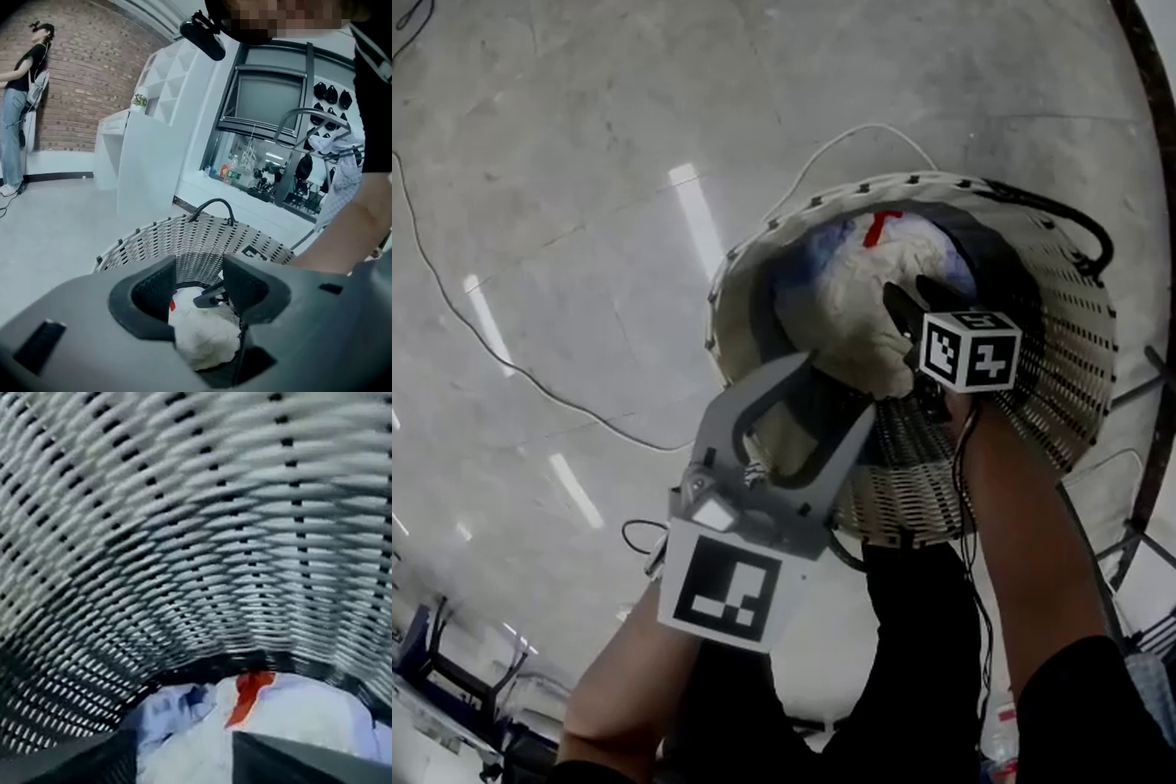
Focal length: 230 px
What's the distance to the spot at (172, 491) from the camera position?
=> 13.5 centimeters or so.
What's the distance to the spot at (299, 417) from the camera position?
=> 7.9 centimeters or so.
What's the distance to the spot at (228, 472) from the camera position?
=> 11.7 centimeters or so.
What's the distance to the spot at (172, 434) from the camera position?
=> 11.1 centimeters or so.
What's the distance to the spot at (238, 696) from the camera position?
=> 25.5 centimeters or so.
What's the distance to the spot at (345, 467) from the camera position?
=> 8.3 centimeters or so.
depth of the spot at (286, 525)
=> 12.3 centimeters, roughly.
